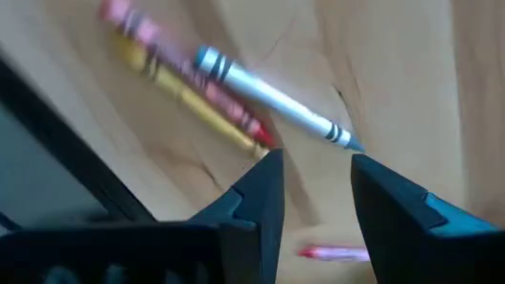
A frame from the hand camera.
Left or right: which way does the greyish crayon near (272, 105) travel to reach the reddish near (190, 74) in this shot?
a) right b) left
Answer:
b) left
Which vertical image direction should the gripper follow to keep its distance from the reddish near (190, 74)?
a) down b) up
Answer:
a) down
